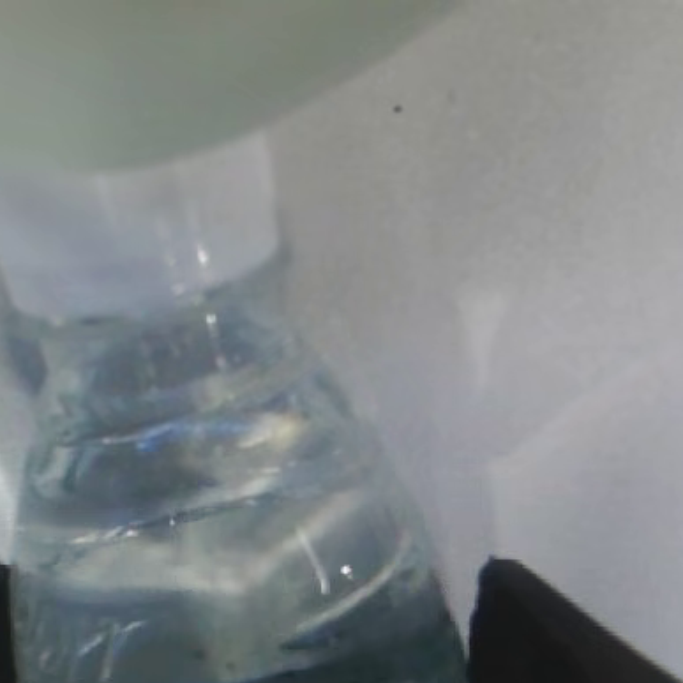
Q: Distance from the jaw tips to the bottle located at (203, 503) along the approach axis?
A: 0.014 metres
